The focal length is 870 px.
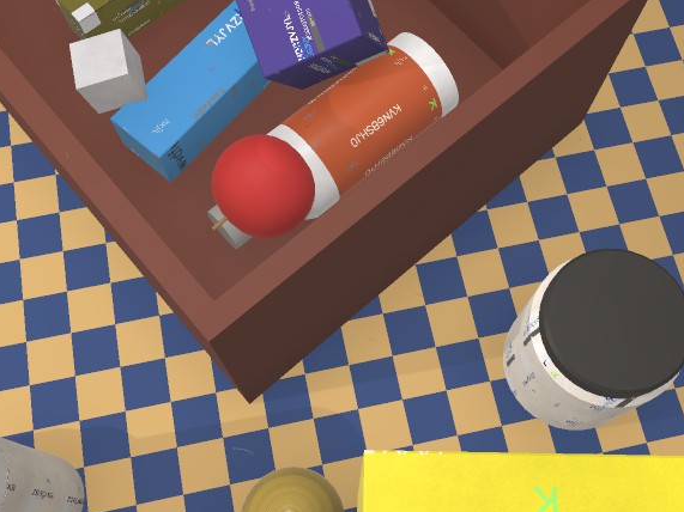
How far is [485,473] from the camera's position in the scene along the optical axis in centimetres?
27.3

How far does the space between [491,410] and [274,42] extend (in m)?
0.261

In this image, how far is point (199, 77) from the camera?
57.7cm

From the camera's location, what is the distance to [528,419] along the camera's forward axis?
1.791 feet

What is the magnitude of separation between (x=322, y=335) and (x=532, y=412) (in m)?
0.137

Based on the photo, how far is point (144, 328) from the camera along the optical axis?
1.859 ft

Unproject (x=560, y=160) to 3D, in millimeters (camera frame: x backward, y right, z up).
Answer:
(-603, 151, 66)

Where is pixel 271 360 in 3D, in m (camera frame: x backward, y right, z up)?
(-0.501, -0.040, -0.060)

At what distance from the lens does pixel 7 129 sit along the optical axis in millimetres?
613

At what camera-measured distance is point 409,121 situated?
0.556m

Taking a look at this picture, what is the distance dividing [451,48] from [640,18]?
0.145 meters

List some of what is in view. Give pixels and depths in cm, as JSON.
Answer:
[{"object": "bottle", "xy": [364, 121], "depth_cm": 54.3}, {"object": "jar", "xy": [598, 339], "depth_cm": 44.6}]

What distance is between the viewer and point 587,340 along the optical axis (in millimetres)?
446

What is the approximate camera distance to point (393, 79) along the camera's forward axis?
1.805ft
